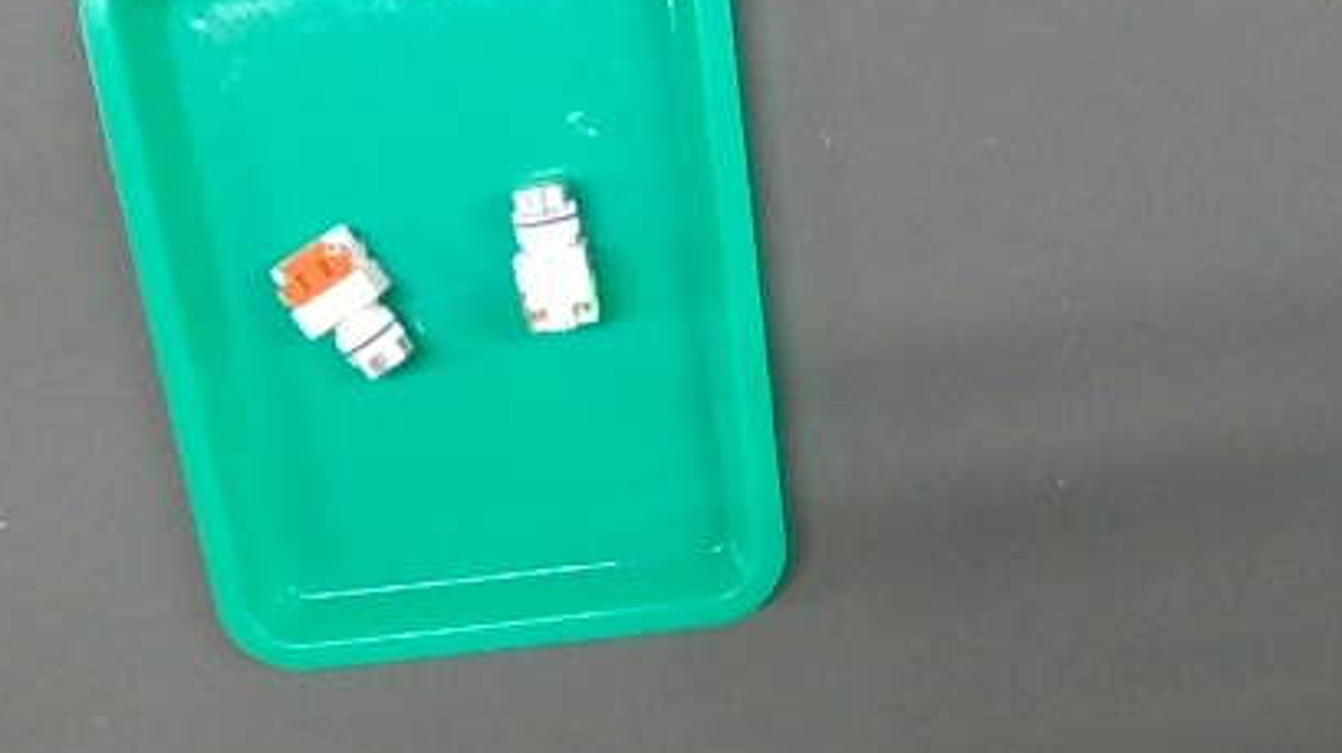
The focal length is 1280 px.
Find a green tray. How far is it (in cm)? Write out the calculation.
Pixel: (363, 64)
Opposite edges: (145, 306), (750, 235)
Apparent span = sqrt((750 - 145)^2 + (306 - 235)^2) = 609 px
Actual span ≈ 26.1 cm
Distance = focal length * actual span / apparent span = 1280 * 26.1 / 609 = 54.9 cm
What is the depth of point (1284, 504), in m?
0.61
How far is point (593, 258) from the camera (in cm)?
57.1
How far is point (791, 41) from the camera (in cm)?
54.8
